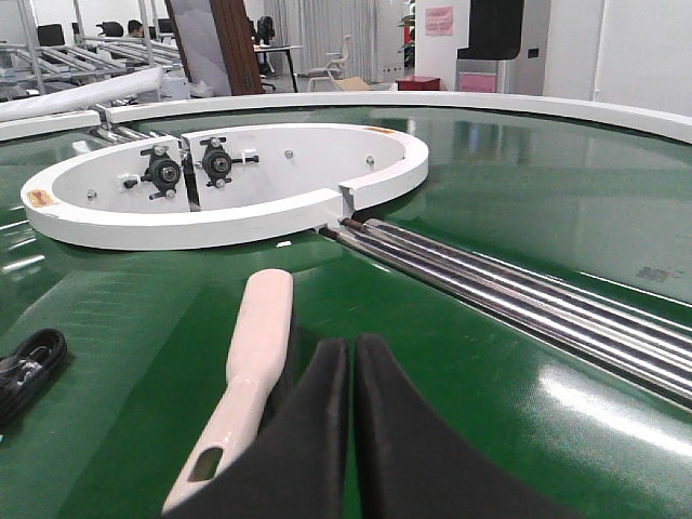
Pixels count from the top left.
1. How far does the camera sit from the surface at (65,227)?
[A] 1.37 meters
[B] 0.66 meters
[C] 0.31 meters
B
2. How far off is the surface at (317,434) from whoever took this picture?
[A] 0.08 meters
[B] 0.14 meters
A
3. distance from camera to the surface at (331,455)?
[A] 0.07 meters
[B] 0.15 meters
A
4. Is it the case that the surface at (418,373) lies farther from the camera than the surface at (196,203)?
[A] Yes
[B] No
B
5. What depth does the camera see the surface at (279,439) at?
[A] 0.08 meters
[B] 0.16 meters
[C] 0.04 meters
[D] 0.32 meters
A
6. Please report the distance between the lens and the surface at (668,261).
[A] 0.28 meters
[B] 0.14 meters
[C] 0.57 meters
[D] 1.14 meters
C
7. If I drew a straight line from the surface at (279,439) to the surface at (196,203), how long would it be?
[A] 1.11 meters
[B] 2.14 meters
A
8. What is the direct line distance between the surface at (317,434) and the surface at (418,373)?
[A] 0.12 meters
[B] 0.34 meters
[C] 0.08 meters
[D] 0.21 meters
B
